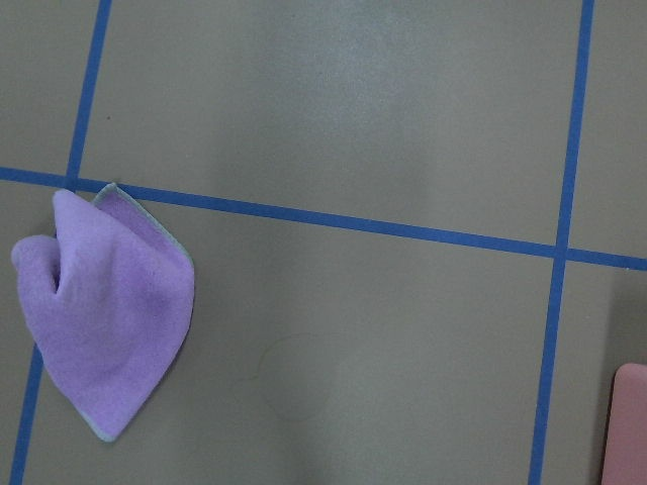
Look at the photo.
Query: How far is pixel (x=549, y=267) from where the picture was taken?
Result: 37.9 centimetres
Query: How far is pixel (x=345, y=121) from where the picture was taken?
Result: 38.2 centimetres
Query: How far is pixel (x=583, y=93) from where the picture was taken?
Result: 38.8 centimetres
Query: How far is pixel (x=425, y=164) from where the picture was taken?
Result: 38.2 centimetres
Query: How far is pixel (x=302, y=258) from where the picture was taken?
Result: 37.5 centimetres
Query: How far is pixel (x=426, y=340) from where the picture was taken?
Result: 37.4 centimetres
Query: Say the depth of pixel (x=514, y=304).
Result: 37.7 centimetres
